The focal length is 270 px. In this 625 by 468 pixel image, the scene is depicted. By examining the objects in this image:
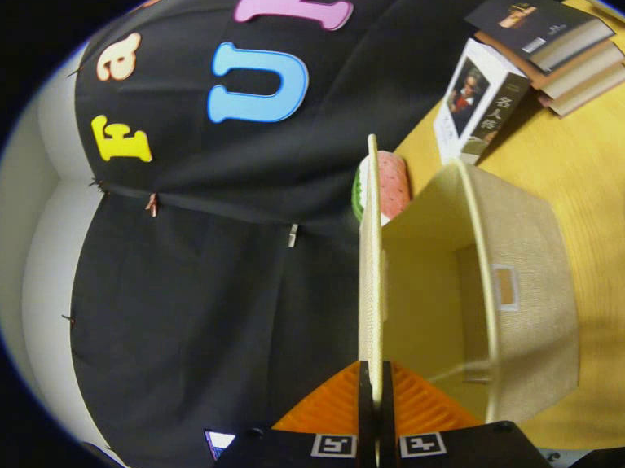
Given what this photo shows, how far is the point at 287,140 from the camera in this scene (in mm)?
852

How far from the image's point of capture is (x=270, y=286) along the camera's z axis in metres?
1.131

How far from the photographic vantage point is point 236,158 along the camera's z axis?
0.934m

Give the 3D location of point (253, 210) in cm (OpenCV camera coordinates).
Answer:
(-26.5, -12.2, 117.5)

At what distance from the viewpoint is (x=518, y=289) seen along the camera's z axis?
149mm

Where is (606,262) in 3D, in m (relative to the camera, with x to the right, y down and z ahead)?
(0.297, 0.026, 0.146)

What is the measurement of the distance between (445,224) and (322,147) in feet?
2.146

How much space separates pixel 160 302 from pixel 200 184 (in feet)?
1.993

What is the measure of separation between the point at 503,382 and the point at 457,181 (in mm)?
201

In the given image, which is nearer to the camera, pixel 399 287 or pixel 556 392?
pixel 556 392

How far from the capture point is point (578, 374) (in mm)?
133

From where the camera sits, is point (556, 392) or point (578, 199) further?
point (578, 199)

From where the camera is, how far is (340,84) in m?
0.643

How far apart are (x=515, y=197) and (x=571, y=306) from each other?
150 millimetres

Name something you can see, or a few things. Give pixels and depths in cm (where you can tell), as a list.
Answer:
- storage box (501, 293): 14.1 cm
- lid (371, 268)
- yellow table (583, 163): 18.7 cm

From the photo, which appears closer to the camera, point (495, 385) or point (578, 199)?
point (495, 385)

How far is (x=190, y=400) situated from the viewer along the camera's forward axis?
0.889m

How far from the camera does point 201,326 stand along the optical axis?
1032 mm
